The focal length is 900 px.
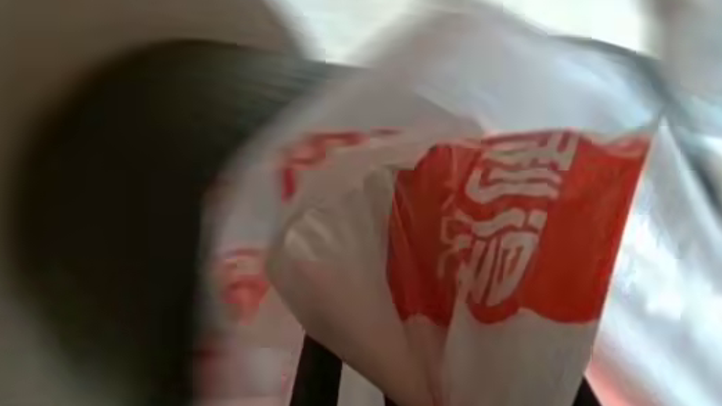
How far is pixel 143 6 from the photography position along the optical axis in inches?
18.41

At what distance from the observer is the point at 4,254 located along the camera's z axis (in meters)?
0.47

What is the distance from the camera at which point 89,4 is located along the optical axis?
1.484 ft

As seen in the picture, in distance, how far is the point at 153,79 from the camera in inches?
18.12

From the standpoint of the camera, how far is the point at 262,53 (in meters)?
0.50

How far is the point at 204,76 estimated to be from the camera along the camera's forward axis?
1.492 ft

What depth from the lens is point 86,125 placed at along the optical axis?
0.46 metres
